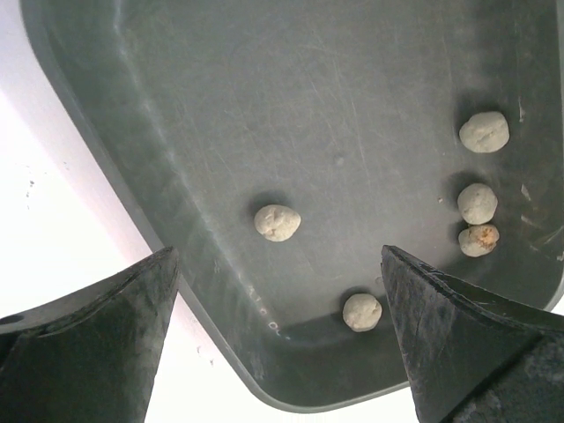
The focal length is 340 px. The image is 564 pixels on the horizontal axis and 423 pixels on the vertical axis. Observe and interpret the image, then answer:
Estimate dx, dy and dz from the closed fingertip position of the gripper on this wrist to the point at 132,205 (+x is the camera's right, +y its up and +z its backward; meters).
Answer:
(-0.082, 0.022, -0.041)

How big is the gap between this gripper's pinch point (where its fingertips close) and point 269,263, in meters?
0.136

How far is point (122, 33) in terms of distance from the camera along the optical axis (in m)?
0.205

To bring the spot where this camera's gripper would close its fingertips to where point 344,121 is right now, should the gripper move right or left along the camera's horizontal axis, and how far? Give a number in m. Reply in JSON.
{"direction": "right", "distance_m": 0.045}

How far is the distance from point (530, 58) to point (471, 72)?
4.0cm

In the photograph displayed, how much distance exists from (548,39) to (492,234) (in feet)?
0.484

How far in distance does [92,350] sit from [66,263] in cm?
22.0

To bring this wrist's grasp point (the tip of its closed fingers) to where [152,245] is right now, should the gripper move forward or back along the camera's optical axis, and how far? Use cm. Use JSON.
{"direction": "forward", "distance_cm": 5.1}

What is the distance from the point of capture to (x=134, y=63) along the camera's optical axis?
214mm

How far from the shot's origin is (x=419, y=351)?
110 millimetres

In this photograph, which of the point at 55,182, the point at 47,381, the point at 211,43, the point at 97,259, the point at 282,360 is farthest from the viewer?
the point at 282,360

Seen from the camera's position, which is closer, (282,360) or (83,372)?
(83,372)

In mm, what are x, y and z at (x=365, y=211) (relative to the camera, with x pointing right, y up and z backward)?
(64, 1, -274)

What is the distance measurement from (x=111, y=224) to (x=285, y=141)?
144 millimetres

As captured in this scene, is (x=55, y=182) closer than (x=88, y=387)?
No

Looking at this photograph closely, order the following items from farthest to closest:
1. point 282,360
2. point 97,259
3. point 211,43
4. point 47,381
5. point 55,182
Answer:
point 282,360, point 97,259, point 55,182, point 211,43, point 47,381

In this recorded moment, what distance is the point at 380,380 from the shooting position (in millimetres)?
276

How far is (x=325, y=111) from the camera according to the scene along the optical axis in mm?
240

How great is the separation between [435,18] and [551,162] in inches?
4.76

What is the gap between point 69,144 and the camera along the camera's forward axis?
23.1 cm

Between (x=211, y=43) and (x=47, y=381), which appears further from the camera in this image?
(x=211, y=43)

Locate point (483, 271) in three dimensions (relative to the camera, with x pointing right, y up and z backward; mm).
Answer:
(175, -53, -299)

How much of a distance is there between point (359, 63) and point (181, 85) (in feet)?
0.390

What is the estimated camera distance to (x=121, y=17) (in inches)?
7.91

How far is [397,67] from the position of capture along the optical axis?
0.770 feet

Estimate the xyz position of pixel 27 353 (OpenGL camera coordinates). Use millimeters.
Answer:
(-46, -26, -61)

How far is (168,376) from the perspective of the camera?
31.9 centimetres
